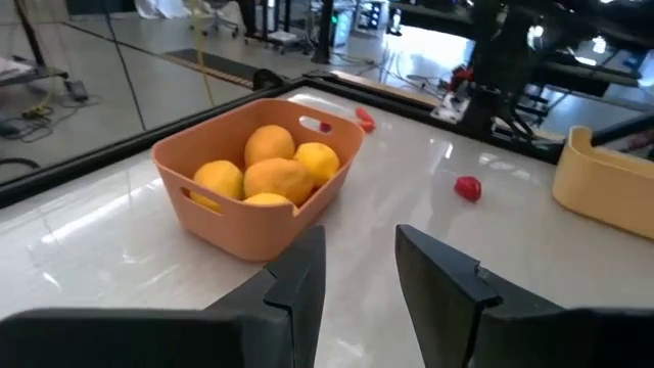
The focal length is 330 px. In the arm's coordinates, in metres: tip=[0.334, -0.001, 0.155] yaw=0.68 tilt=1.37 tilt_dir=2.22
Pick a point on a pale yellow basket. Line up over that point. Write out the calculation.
Pale yellow basket: at (613, 179)
Where the gripper would land: below the image
Error right in the image ≈ 0.338 m
Error up in the image ≈ 0.254 m
Image right, in the arm's axes = (cos(yaw), sin(yaw)) = (cos(0.68), sin(0.68)) = (0.778, 0.629)
Image up, in the arm's axes = (-sin(yaw), cos(yaw)) = (-0.629, 0.778)
Move = error right * image right + error up * image up = 0.338 * (0.778, 0.629) + 0.254 * (-0.629, 0.778) = (0.103, 0.410) m
Goal = tip + move = (0.334, -0.001) + (0.103, 0.410) = (0.437, 0.409) m
Distance to move = sqrt(0.103^2 + 0.410^2) = 0.423 m
Lined up before the move (within 0.02 m)? 0.423 >= 0.02, so no
